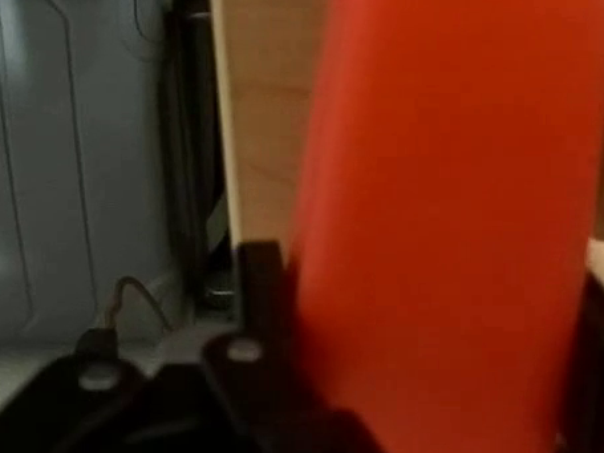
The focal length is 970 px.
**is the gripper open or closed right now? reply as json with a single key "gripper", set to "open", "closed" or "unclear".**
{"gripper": "unclear"}

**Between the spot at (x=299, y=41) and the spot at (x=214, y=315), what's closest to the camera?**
The spot at (x=299, y=41).

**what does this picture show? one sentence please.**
a close-up from a gripper camera where a big, blurry red-orange object fills much of the view, with dark gripper parts along the bottom and a wooden surface behind it.

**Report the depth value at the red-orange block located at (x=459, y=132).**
0.136 m.

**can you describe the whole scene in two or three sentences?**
a smooth red-orange object takes up most of the right side, very close to the camera and out of focus, with a light wood surface behind it. black gripper parts with round metallic fasteners show along the bottom edge. on the left there's a grey panel with dark lines, a thin brownish wire and some dark, shadowy stuff next to the wood.

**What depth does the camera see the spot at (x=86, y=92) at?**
0.803 m.

